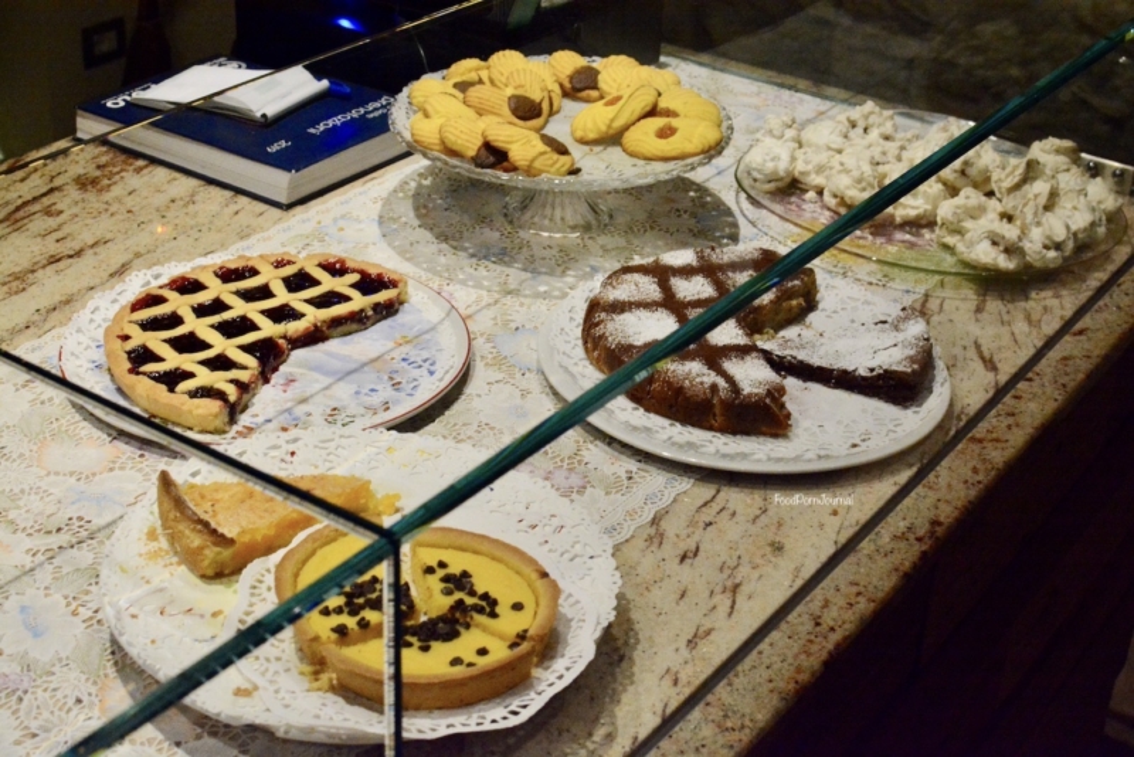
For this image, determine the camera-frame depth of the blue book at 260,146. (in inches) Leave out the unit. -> 64.8
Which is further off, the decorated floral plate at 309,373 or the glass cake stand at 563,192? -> glass cake stand
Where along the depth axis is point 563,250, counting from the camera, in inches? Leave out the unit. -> 62.5
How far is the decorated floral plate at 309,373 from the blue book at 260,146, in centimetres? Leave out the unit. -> 35.2
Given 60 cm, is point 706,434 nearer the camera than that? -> no
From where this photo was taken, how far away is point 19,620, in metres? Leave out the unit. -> 1.137
